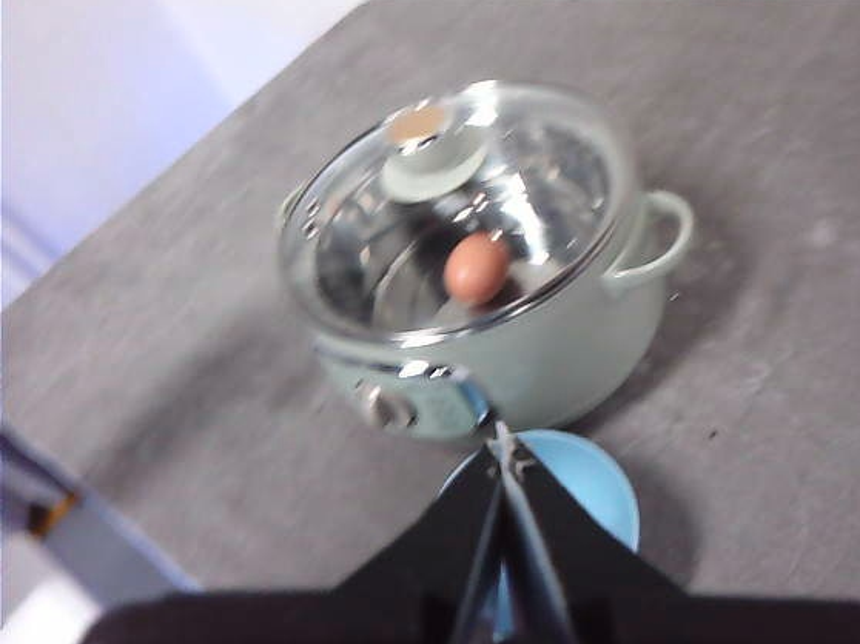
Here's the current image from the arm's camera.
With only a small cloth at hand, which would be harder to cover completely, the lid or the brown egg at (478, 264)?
the lid
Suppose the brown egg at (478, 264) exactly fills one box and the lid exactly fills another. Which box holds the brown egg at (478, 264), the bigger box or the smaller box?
the smaller box
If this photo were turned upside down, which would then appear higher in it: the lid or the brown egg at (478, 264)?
the brown egg
